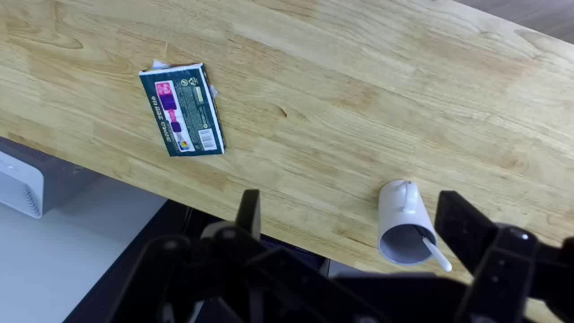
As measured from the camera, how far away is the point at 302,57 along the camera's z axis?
50.8cm

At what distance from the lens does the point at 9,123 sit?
2.257 ft

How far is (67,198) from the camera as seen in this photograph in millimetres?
1243

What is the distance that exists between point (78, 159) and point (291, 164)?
0.46 m

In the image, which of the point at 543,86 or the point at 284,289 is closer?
the point at 284,289

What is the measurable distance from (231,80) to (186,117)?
10.1 centimetres

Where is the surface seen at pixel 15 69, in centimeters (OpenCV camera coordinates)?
(-51.4, -17.6, 61.9)

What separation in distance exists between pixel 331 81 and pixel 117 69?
37.3cm

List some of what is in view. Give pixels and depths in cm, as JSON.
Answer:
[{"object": "mug", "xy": [397, 206], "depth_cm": 50.7}, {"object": "dark green packet", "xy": [181, 112], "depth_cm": 56.1}]

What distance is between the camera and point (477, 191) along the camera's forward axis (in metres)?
0.56

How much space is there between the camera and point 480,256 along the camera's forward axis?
0.414 ft

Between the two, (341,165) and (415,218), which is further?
(341,165)

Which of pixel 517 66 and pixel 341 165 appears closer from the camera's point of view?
pixel 517 66

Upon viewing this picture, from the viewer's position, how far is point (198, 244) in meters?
0.12

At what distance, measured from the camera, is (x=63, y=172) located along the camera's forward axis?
44.22 inches

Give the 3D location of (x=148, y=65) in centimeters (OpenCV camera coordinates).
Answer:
(-24.1, -16.7, 56.4)

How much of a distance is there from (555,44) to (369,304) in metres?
0.53

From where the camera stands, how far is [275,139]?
587 millimetres
